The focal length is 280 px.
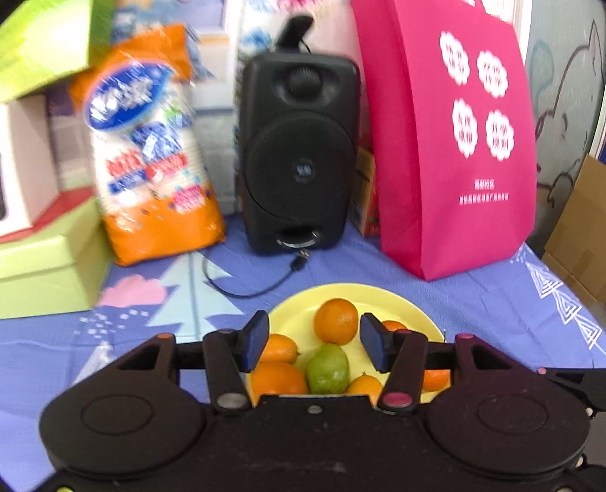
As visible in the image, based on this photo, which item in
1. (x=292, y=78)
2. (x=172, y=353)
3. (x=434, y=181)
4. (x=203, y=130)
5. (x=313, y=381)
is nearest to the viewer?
(x=172, y=353)

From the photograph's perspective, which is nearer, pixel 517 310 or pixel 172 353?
pixel 172 353

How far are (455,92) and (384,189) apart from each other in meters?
0.161

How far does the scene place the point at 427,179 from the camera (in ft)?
0.938

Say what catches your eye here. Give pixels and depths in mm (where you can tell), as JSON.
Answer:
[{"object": "black speaker", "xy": [299, 151], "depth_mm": 280}, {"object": "loose USB cable", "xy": [298, 262]}, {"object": "cardboard box", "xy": [580, 242]}, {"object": "orange", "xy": [336, 321], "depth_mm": 244}, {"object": "plate", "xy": [422, 317], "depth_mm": 268}, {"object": "pink bag", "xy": [451, 151], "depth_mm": 294}]

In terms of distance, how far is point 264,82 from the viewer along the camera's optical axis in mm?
236

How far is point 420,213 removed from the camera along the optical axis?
294mm

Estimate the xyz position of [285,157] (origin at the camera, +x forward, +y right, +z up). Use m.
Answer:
(0.280, -0.028, 0.097)

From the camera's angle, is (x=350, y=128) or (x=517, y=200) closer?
(x=350, y=128)

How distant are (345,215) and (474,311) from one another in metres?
0.204

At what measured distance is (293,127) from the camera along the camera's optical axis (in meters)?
0.264

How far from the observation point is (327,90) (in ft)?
0.841

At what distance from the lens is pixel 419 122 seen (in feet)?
0.873

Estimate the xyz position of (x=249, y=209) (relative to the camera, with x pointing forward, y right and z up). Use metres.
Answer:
(0.308, -0.070, 0.046)

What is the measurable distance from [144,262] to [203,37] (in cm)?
30.3

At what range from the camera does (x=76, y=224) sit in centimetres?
21.5

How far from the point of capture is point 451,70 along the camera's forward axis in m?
0.268

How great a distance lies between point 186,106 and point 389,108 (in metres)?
0.238
